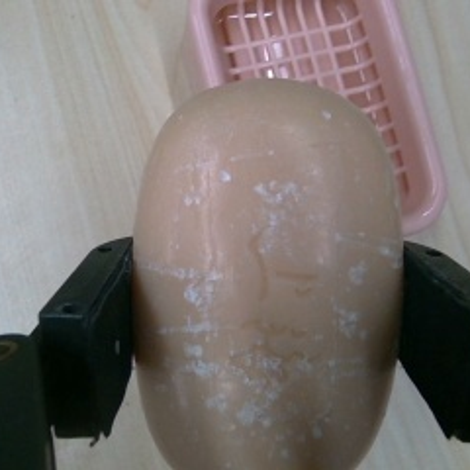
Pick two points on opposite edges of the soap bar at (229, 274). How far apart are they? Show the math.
Actual size ≈ 5.1 cm
Edges: (134, 274), (400, 274)
Size in the image = 400 - 134 = 266 px
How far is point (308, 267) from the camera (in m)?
0.073
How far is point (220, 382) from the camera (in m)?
0.074
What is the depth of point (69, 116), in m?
0.188
